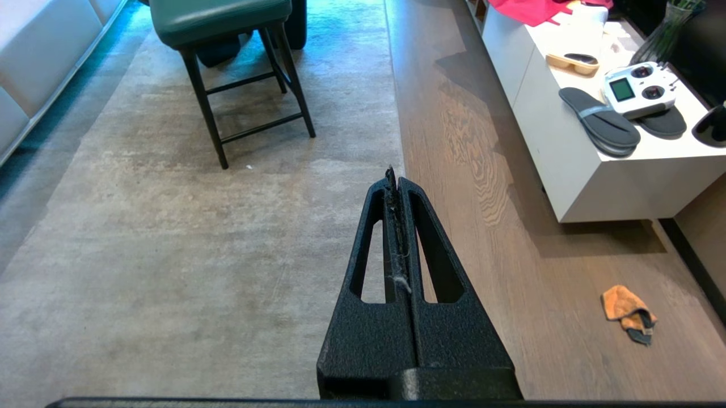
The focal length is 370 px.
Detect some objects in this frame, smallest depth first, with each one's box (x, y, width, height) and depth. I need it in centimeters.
gray slipper: [559, 87, 81, 70]; 97.8 cm
gray slipper: [636, 106, 51, 33]; 100.9 cm
white remote controller: [602, 62, 75, 57]; 103.9 cm
white cabinet: [483, 7, 243, 216]; 106.7 cm
glass vase: [630, 1, 64, 64]; 111.7 cm
orange cloth: [602, 285, 55, 59]; 113.1 cm
white sofa: [0, 0, 126, 165]; 163.8 cm

